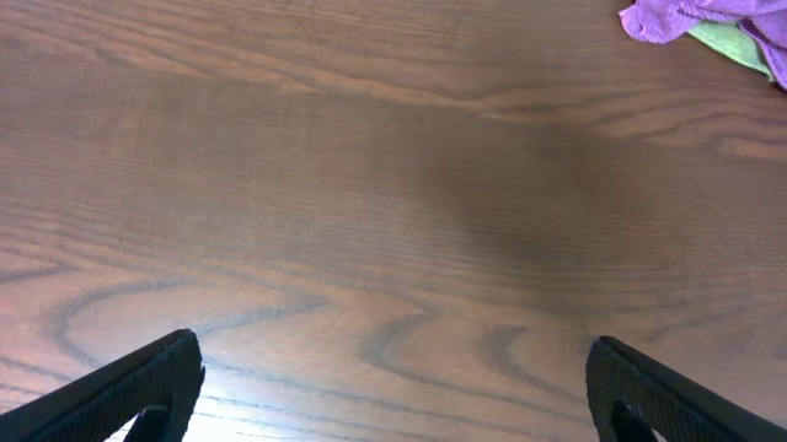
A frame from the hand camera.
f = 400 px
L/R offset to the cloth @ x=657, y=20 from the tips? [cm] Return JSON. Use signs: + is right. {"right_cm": 25.4}
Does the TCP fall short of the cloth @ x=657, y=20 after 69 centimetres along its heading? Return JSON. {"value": false}
